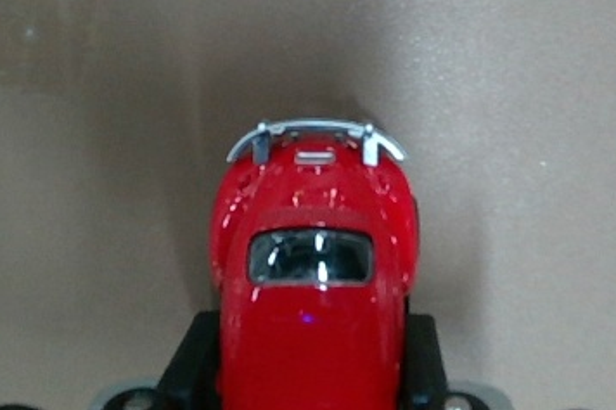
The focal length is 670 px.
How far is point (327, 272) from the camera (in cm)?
12.8
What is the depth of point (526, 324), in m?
0.172
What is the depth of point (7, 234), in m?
0.156
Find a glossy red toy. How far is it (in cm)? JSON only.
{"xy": [314, 217], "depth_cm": 13.1}
